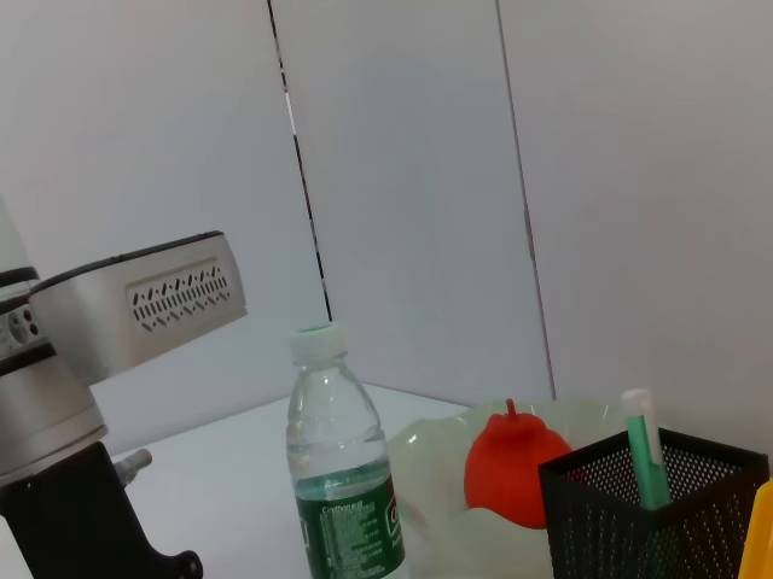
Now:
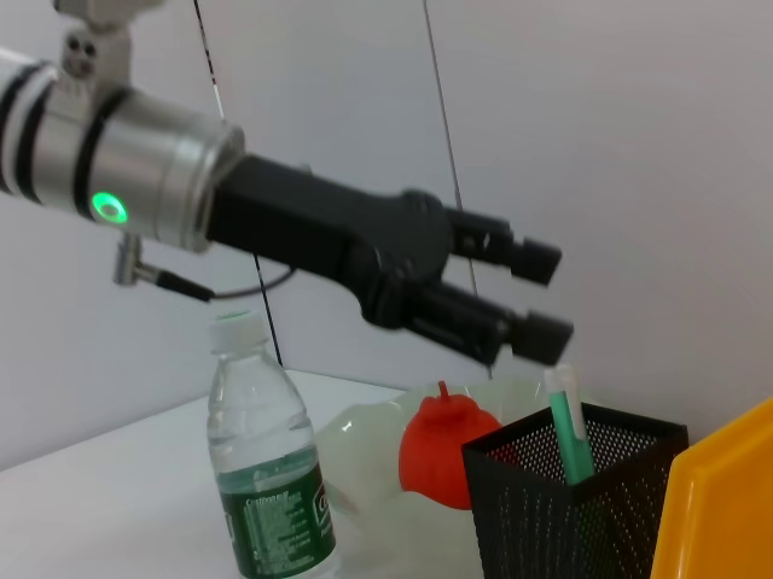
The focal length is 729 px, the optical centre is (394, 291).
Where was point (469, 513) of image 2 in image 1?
[543, 532]
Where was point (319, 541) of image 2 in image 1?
[390, 551]
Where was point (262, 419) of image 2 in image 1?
[339, 429]
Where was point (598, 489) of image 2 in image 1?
[678, 516]
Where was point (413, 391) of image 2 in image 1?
[478, 407]
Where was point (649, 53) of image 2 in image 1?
[731, 78]
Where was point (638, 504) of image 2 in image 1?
[717, 533]
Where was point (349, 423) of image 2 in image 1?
[414, 436]
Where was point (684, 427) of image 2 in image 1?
[764, 456]
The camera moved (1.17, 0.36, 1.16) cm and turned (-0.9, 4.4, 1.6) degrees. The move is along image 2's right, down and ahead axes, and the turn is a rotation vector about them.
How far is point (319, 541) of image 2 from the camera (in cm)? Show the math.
In image 1: (390, 551)
Lens distortion: small
Without the rotation = (390, 551) rotated by (0.9, -4.4, -1.6) degrees = (341, 540)
Disparity in x = 341 − 319 = 22 px
Pixels from centre = 341 − 394 = -53 px
Depth = (focal length × move right − pixels from centre × move ahead) ÷ disparity = (729 × 1.17 − (-53) × 1.16) ÷ 22 = (852.93 − (-61.48)) ÷ 22 = 914.41 ÷ 22 = 41.6 cm
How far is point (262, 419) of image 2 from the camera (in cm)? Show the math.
In image 1: (339, 429)
Lens distortion: small
Without the rotation = (339, 429) rotated by (0.9, -4.4, -1.6) degrees = (286, 421)
Disparity in x = 286 − 262 = 24 px
Pixels from centre = 286 − 394 = -108 px
Depth = (focal length × move right − pixels from centre × move ahead) ÷ disparity = (729 × 1.17 − (-108) × 1.16) ÷ 24 = (852.93 − (-125.28)) ÷ 24 = 978.21 ÷ 24 = 40.8 cm
